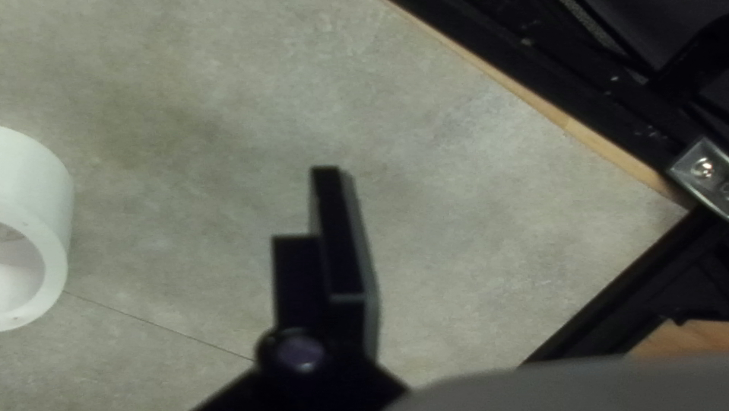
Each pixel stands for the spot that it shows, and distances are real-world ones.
> How far from point (x=82, y=281) is point (x=689, y=126)?
9.7 inches.
> Report the depth value at point (x=82, y=281).
12.6 inches.
> what is distance of point (x=657, y=318) to the camera
14.5 inches.
> camera to point (x=79, y=381) distance pls
13.9 inches.
